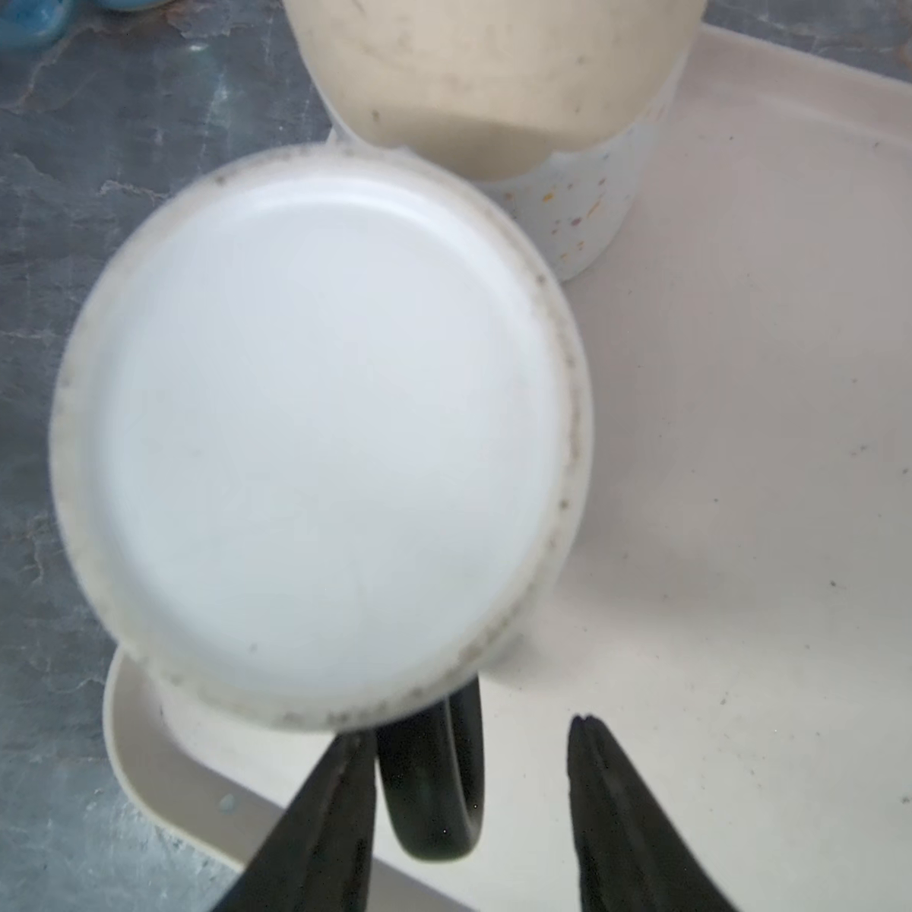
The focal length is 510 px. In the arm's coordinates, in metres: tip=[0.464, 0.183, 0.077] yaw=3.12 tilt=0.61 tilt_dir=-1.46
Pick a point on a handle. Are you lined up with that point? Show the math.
Handle: at (425, 767)
Going straight down, the gripper lands at: (466, 743)
Offset right in the image ~ -0.006 m
Offset up in the image ~ -0.001 m
Image right, in the arm's axes = (cos(yaw), sin(yaw)) = (cos(3.12), sin(3.12)) = (-1.000, 0.022)
Image up, in the arm's axes = (-sin(yaw), cos(yaw)) = (-0.022, -1.000)
Move = offset right * image right + offset up * image up = -0.006 * (-1.000, 0.022) + (-0.001) * (-0.022, -1.000) = (0.006, 0.001) m
New position = tip + move = (0.464, 0.183) + (0.006, 0.001) = (0.470, 0.184) m
Distance to move = sqrt(0.006**2 + 0.001**2) = 0.006 m
Lined up (within 0.02 m)? 0.006 < 0.02, so yes
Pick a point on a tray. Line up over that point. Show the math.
Tray: at (876, 619)
Going straight down, the gripper lands at: (466, 743)
Offset right in the image ~ 0.114 m
Offset up in the image ~ 0.012 m
Image right, in the arm's axes = (cos(yaw), sin(yaw)) = (cos(3.12), sin(3.12)) = (-1.000, 0.022)
Image up, in the arm's axes = (-sin(yaw), cos(yaw)) = (-0.022, -1.000)
Move = offset right * image right + offset up * image up = 0.114 * (-1.000, 0.022) + 0.012 * (-0.022, -1.000) = (-0.114, -0.009) m
New position = tip + move = (0.464, 0.183) + (-0.114, -0.009) = (0.350, 0.174) m
Distance to move = sqrt((-0.114)**2 + (-0.009)**2) = 0.114 m
Lined up before moving (within 0.02 m)? 0.114 >= 0.02, so no
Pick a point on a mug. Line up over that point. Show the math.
Mug: at (318, 432)
Going straight down, the gripper lands at: (466, 743)
Offset right in the image ~ -0.016 m
Offset up in the image ~ 0.049 m
Image right, in the arm's axes = (cos(yaw), sin(yaw)) = (cos(3.12), sin(3.12)) = (-1.000, 0.022)
Image up, in the arm's axes = (-sin(yaw), cos(yaw)) = (-0.022, -1.000)
Move = offset right * image right + offset up * image up = -0.016 * (-1.000, 0.022) + 0.049 * (-0.022, -1.000) = (0.015, -0.049) m
New position = tip + move = (0.464, 0.183) + (0.015, -0.049) = (0.479, 0.134) m
Distance to move = sqrt(0.015**2 + (-0.049)**2) = 0.051 m
Lined up before moving (within 0.02 m)? 0.051 >= 0.02, so no
